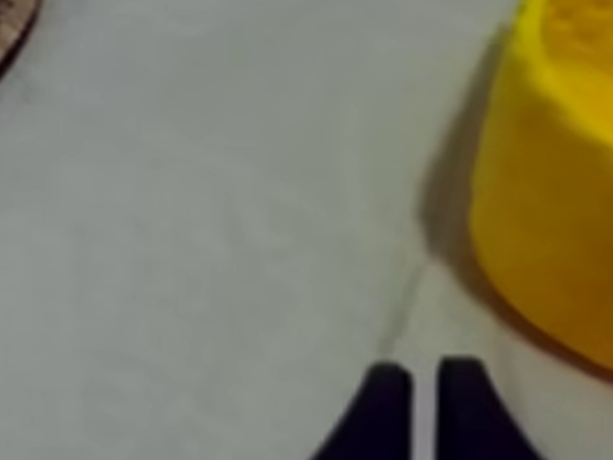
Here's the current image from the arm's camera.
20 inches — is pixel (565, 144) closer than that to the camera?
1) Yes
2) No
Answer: 1
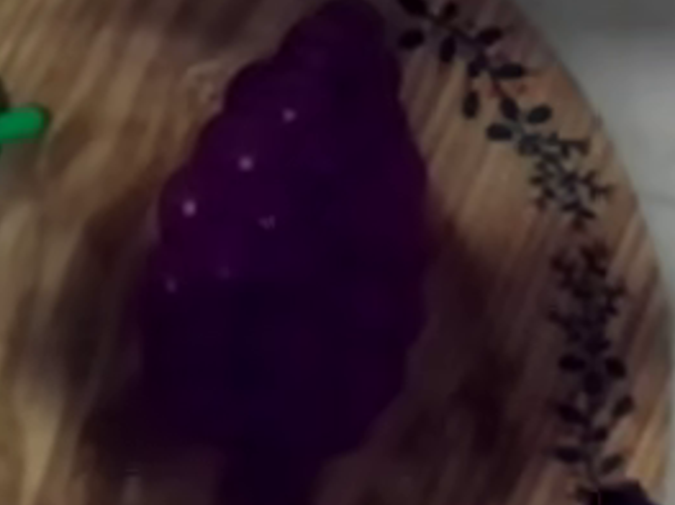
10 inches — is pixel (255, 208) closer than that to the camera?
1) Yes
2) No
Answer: 1
